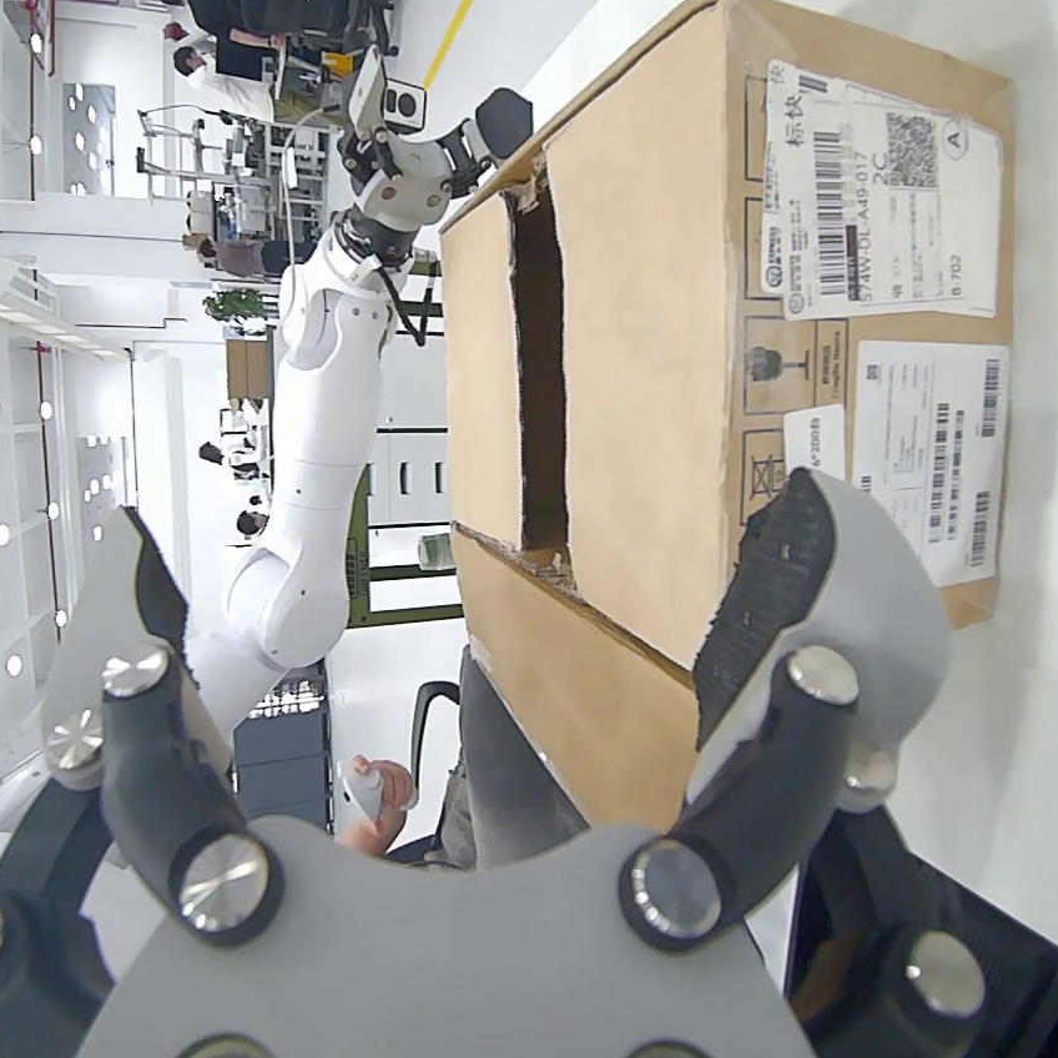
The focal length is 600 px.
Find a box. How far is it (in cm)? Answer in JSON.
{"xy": [635, 383], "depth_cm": 24.5}
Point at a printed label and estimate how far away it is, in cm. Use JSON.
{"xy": [928, 406], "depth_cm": 22.9}
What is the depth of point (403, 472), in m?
2.109
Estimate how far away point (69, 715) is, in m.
0.078
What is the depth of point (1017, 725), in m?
0.247
